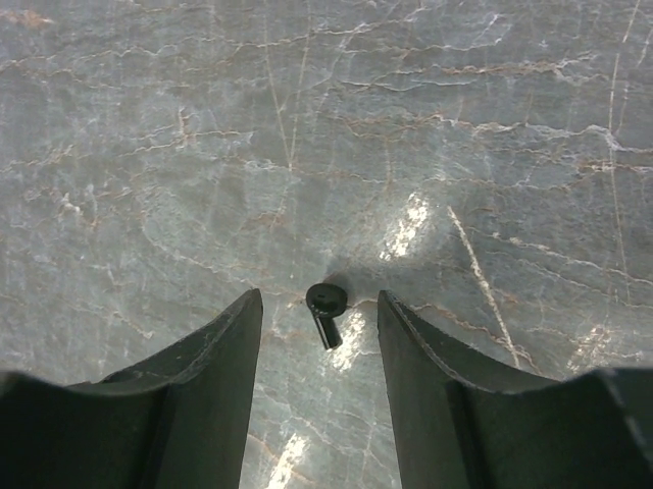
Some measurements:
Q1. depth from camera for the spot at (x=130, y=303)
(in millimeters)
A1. 243

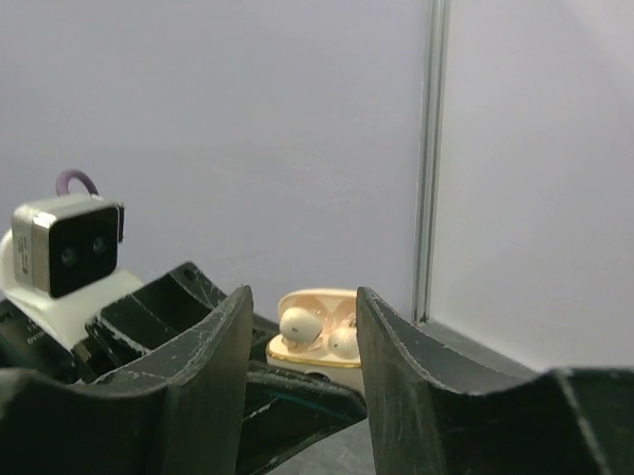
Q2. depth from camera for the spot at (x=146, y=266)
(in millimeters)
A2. 625

